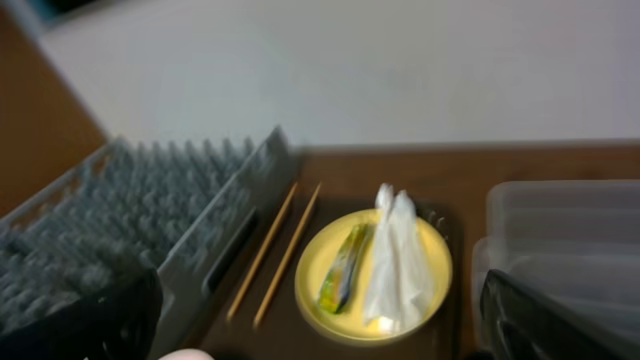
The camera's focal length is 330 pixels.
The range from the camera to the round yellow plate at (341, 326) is 0.359 m.
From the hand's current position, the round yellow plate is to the right.
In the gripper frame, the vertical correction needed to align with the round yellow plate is 0.227 m down.
